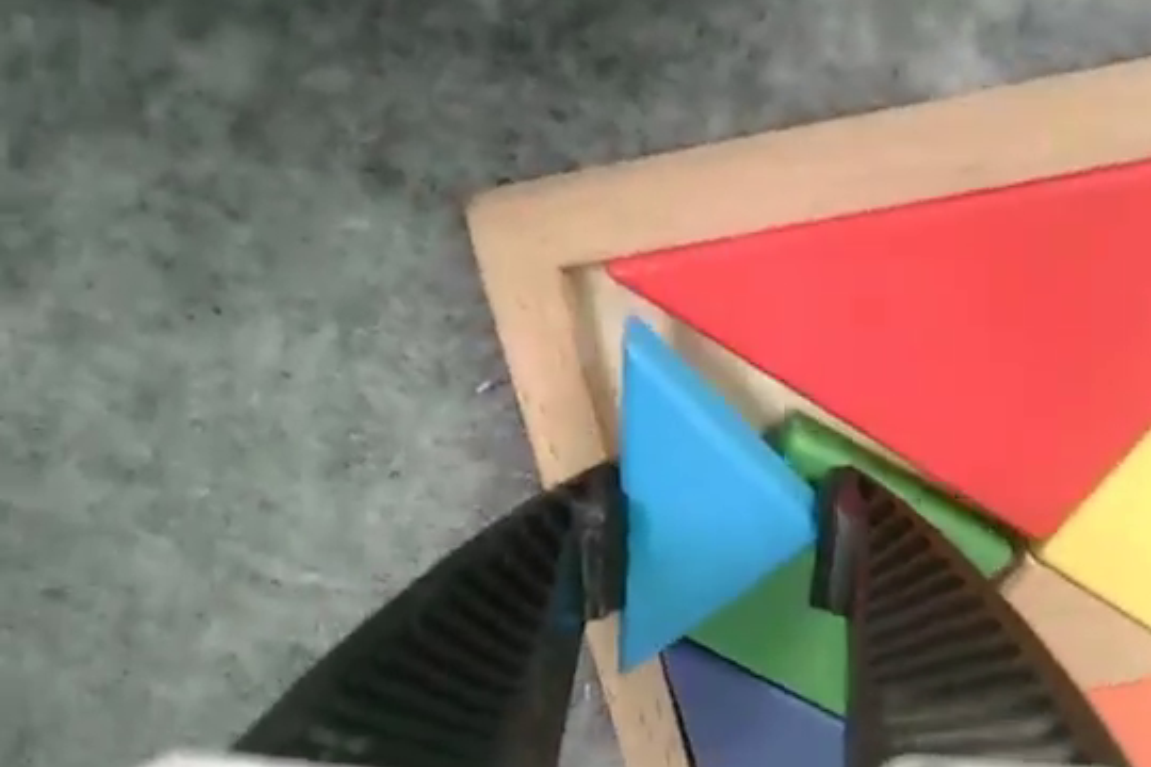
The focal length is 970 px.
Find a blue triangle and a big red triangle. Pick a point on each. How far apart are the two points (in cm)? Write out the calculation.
Blue triangle: at (721, 512), depth: about 11.5 cm
Big red triangle: at (1002, 335), depth: about 11.9 cm
Gap across the image: about 4.0 cm
Depth gap = 11.9 - 11.5 = 0.4 cm
Straight-line distance = sqrt(gap across the image^2 + depth gap^2) = sqrt(4.0^2 + 0.4^2) = 4.0 cm
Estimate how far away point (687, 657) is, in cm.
13.6
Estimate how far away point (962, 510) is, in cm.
12.9
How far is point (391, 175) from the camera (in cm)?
11.6
